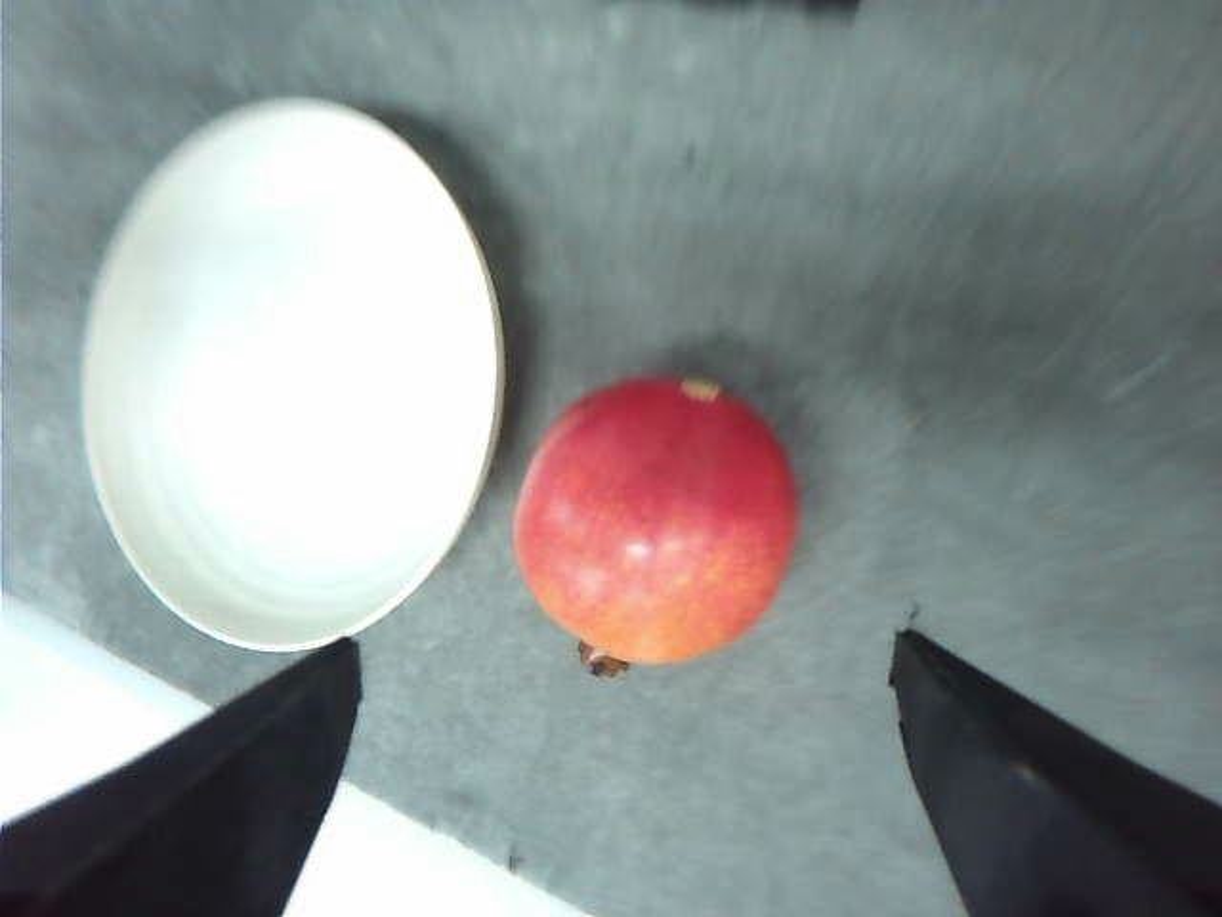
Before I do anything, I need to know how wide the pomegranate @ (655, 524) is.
7.6 centimeters
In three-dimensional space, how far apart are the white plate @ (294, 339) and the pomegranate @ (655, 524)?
approx 21.0 centimeters
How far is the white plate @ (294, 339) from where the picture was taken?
Its depth is about 35.1 centimeters.
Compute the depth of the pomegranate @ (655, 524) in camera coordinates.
Roughly 21.1 centimeters from the viewpoint.
